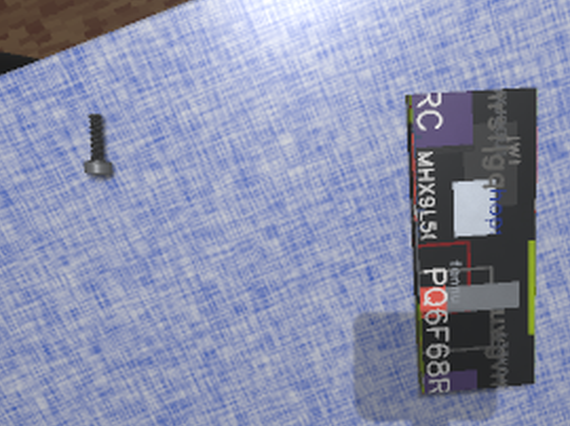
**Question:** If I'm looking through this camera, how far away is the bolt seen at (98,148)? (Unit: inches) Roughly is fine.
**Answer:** approx. 16 in

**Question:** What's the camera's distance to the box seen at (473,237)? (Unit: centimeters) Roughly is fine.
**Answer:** approx. 40 cm

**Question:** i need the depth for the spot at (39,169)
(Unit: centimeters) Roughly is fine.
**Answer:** approx. 43 cm

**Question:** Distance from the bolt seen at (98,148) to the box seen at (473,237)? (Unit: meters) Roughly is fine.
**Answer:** approx. 0.22 m

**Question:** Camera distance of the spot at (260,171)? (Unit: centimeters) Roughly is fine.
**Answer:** approx. 42 cm

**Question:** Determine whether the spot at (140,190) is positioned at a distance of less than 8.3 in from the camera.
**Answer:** no

